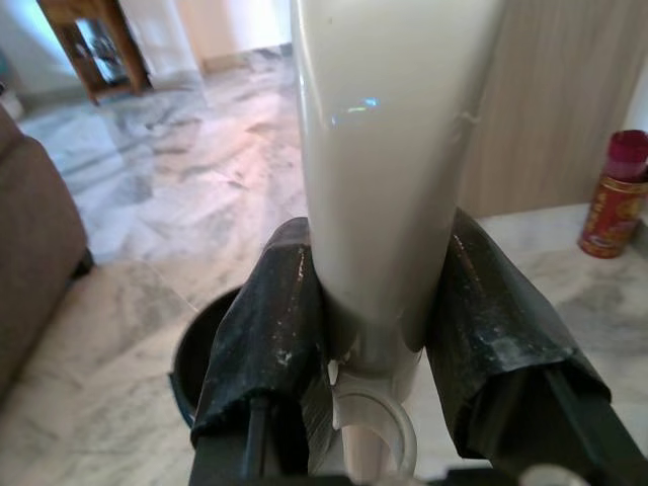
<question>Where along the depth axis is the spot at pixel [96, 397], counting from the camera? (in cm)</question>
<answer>roughly 94.4 centimetres</answer>
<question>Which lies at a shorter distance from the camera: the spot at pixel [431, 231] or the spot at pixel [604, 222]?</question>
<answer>the spot at pixel [431, 231]</answer>
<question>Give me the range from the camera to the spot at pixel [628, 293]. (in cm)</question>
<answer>roughly 92.1 centimetres</answer>
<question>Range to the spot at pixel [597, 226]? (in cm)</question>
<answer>roughly 96.1 centimetres</answer>
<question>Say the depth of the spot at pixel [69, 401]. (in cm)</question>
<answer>roughly 94.7 centimetres</answer>
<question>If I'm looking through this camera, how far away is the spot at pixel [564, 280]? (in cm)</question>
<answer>roughly 97.1 centimetres</answer>
